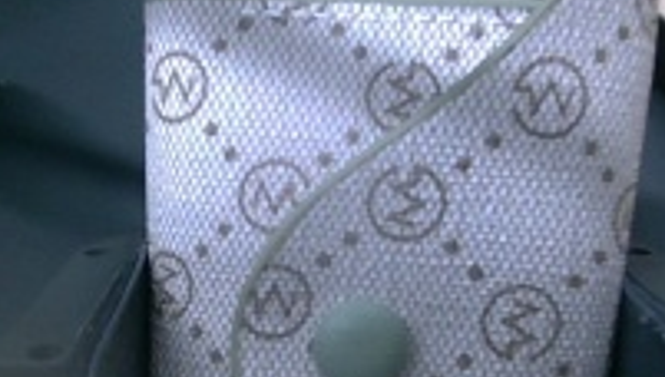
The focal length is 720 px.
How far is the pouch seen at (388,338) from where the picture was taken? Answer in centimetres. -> 7.6cm
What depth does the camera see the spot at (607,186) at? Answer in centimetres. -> 7.6cm
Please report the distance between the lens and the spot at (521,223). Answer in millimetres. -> 75mm
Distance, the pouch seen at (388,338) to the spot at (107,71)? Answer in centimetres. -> 15.7cm
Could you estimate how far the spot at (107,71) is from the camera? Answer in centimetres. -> 20.7cm
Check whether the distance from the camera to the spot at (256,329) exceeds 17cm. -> no
